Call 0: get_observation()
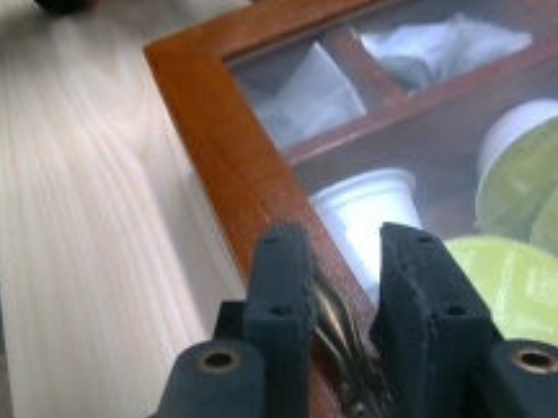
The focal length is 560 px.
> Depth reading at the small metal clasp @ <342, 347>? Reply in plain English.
Relative to the camera, the small metal clasp @ <342, 347> sits at a depth of 3.9 inches.
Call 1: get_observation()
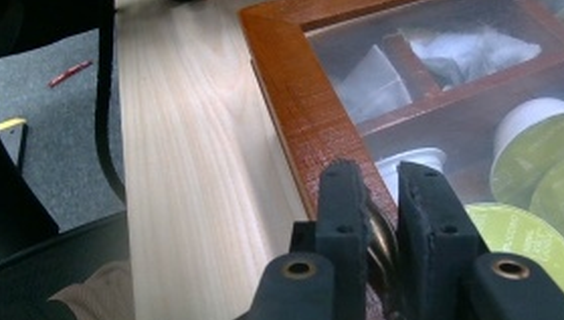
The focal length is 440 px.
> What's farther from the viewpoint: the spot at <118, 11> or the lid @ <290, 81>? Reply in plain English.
Between the spot at <118, 11> and the lid @ <290, 81>, the one lying at greater depth is the spot at <118, 11>.
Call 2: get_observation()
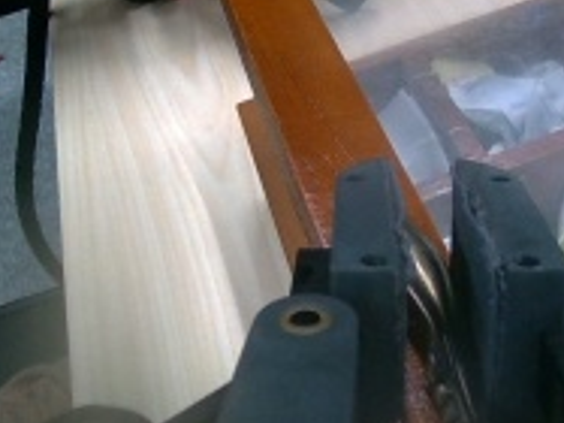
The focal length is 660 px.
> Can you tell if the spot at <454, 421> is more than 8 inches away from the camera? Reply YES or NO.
NO
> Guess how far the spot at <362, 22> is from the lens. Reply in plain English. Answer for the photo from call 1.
The camera sees the spot at <362, 22> at a depth of 8.0 inches.
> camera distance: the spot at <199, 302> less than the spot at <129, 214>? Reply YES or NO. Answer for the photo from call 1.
YES
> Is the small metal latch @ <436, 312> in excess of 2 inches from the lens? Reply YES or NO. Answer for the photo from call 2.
YES
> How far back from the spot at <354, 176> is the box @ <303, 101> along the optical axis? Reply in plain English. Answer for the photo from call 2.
Subtracting the depth of the spot at <354, 176> from that of the box @ <303, 101> gives 2.7 inches.
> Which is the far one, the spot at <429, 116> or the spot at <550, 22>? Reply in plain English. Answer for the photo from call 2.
Measured from the camera, the farther of the spot at <429, 116> and the spot at <550, 22> is the spot at <550, 22>.
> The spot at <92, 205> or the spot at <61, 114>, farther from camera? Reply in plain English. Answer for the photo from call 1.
Checking the spot at <92, 205> against the spot at <61, 114>, the farther from the camera turns out to be the spot at <61, 114>.
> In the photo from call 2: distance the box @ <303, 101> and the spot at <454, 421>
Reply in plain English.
The distance separating the box @ <303, 101> and the spot at <454, 421> is roughly 4.1 inches.
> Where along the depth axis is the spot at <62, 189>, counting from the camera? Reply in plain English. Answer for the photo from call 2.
The spot at <62, 189> is at a depth of 12.2 inches.
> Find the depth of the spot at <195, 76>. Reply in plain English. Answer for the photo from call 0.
Looking through the camera, the spot at <195, 76> is about 7.5 inches away.
